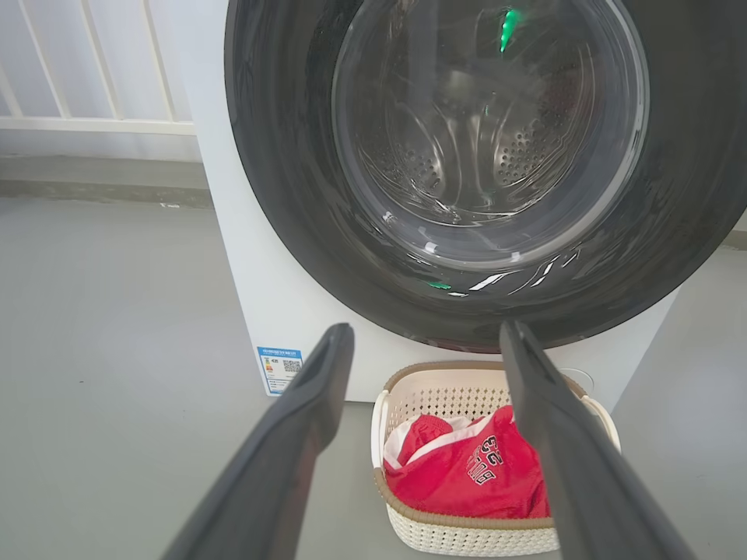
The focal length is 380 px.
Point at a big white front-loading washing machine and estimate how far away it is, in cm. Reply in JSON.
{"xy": [486, 158], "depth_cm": 46.4}
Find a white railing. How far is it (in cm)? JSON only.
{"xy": [16, 121], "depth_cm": 115.0}
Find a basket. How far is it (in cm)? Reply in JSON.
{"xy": [448, 390], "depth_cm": 58.9}
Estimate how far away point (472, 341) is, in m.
0.480
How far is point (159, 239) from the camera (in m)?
1.090
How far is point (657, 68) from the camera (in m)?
0.339
